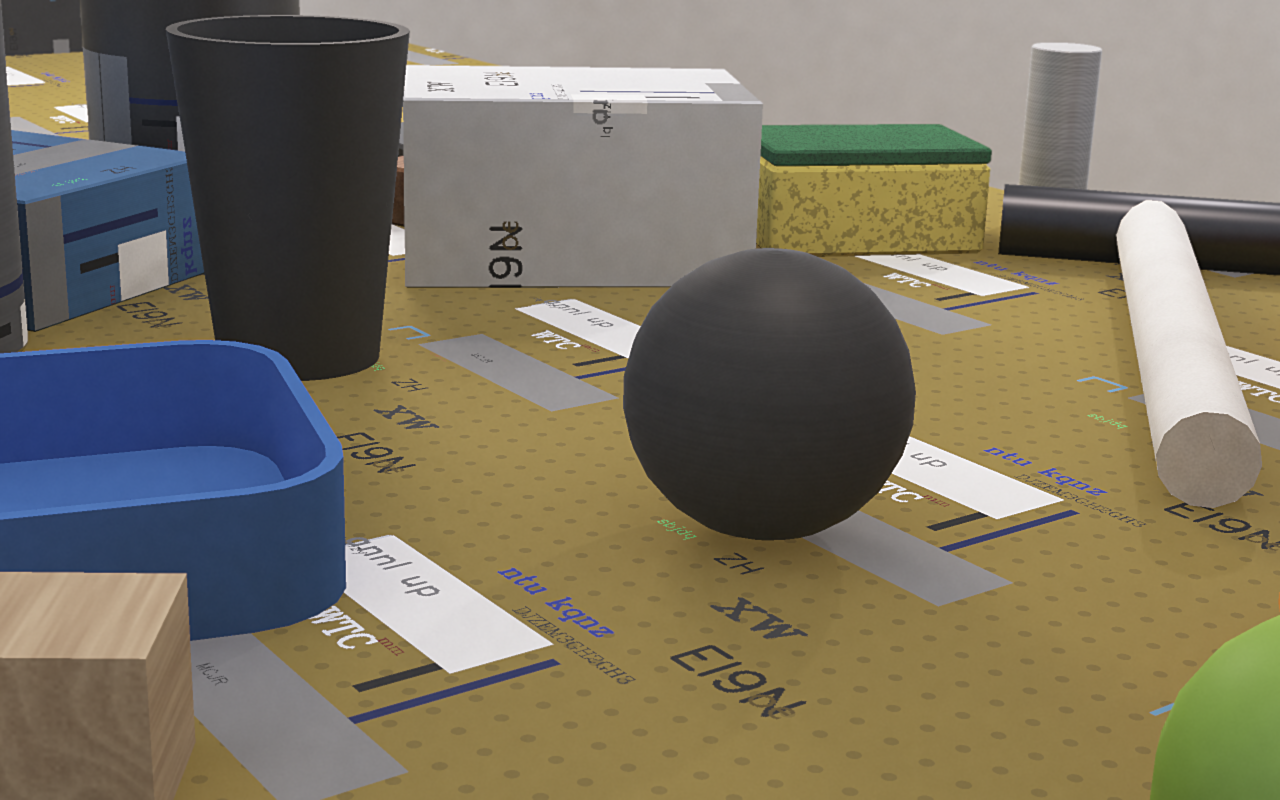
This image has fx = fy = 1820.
1. Camera-to-box @ column 575, row 175 range in inches?
24.4 inches.
2. Of the surface at column 733, row 52 and the cup @ column 293, row 178, which is a longer way from the camera?
The surface at column 733, row 52.
3. How far is the surface at column 1133, row 731 from where the picture was taken in inches?
13.3 inches.
4. I wonder if the surface at column 1168, row 193 is further away from the camera than the hammer @ column 1166, row 312.
Yes.
5. camera to the sponge @ column 872, row 190 distance pls
Report lengths in inches.
26.8 inches.
6. what is distance of the surface at column 194, row 358 to the camera
Report lengths in inches.
17.9 inches.
